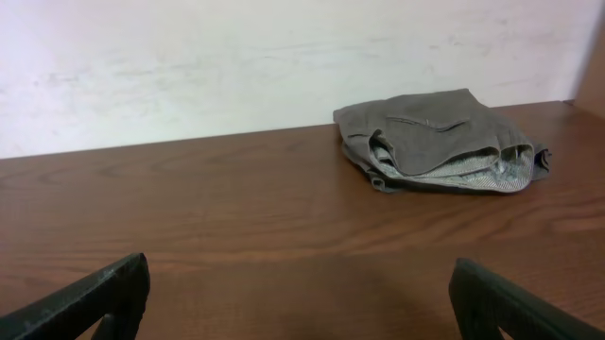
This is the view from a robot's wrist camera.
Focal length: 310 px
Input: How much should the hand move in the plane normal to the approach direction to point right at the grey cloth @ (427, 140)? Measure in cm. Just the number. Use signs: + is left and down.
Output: [-18.0, 7.3]
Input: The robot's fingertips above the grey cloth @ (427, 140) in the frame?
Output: no
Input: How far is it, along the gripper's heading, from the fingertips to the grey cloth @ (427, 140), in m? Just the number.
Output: 0.344
